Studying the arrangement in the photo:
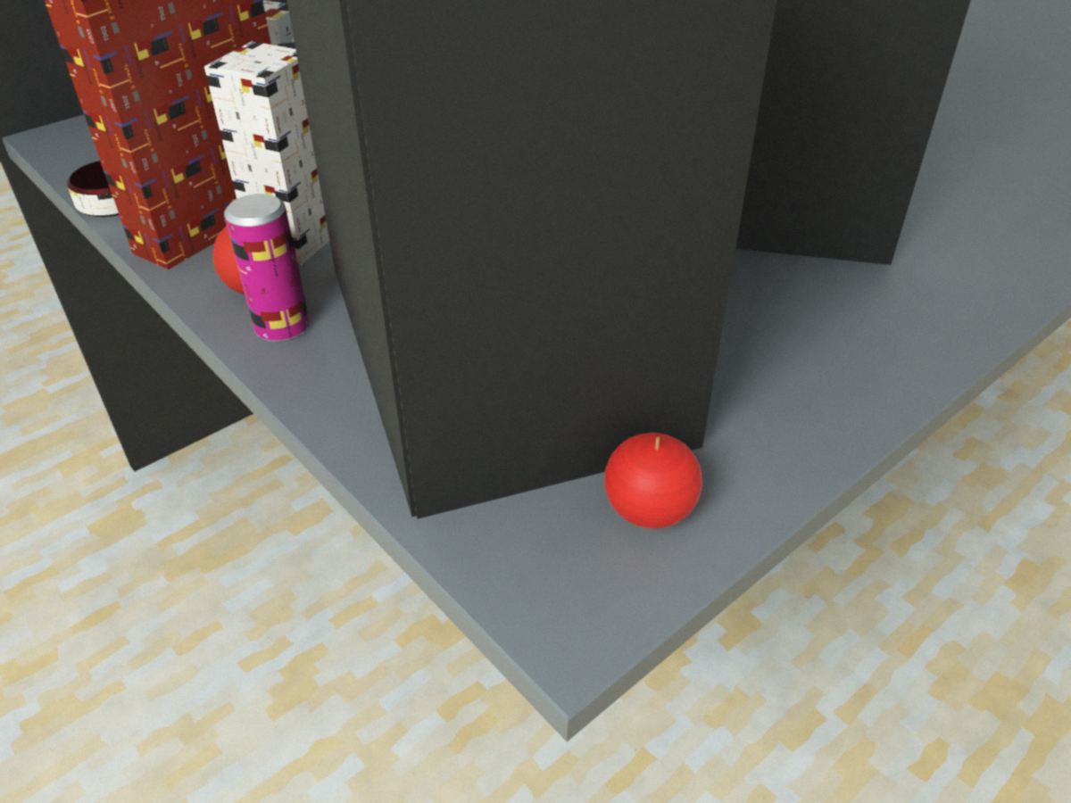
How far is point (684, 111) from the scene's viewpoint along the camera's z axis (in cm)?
54.7

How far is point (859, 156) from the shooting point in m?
0.89

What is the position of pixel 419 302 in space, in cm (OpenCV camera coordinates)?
(-7.3, -6.3, 57.2)

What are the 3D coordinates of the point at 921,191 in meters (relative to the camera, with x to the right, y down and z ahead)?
(0.465, -0.253, 1.088)

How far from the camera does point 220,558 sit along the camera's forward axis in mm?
1471

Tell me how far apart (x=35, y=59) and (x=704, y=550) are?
1.09 meters

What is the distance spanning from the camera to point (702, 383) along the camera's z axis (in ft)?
2.32

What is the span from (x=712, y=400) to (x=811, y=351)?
0.12m

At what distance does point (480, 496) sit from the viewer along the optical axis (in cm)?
70.6

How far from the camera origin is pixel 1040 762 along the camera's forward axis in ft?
3.96

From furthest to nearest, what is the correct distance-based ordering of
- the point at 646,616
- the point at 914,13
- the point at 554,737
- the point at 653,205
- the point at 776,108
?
the point at 554,737
the point at 776,108
the point at 914,13
the point at 646,616
the point at 653,205

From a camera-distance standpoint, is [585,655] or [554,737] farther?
[554,737]

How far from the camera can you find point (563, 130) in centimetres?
52.9

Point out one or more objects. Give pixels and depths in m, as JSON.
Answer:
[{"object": "can", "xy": [268, 266], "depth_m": 0.809}]

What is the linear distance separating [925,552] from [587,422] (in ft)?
3.32

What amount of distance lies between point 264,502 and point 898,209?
112.0cm

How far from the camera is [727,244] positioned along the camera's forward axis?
0.62 meters

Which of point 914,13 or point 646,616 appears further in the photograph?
point 914,13
